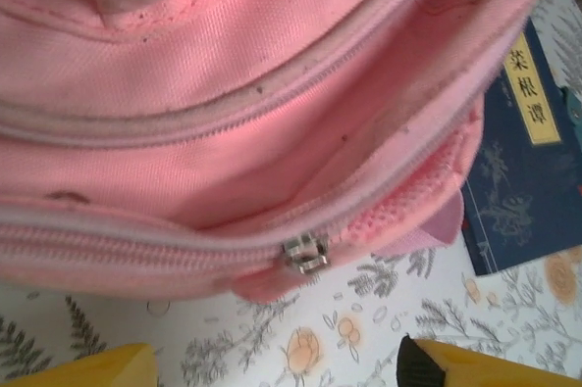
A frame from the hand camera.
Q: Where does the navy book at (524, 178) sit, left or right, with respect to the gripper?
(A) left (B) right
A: (B)
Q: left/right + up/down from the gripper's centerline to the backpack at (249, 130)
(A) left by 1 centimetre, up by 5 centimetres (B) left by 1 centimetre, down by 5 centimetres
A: (A)
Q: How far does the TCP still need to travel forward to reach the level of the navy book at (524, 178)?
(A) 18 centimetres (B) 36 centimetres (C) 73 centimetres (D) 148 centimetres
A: (A)
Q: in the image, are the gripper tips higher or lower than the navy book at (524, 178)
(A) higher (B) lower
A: (B)
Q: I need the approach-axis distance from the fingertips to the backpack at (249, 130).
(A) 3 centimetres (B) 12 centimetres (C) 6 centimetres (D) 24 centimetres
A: (A)
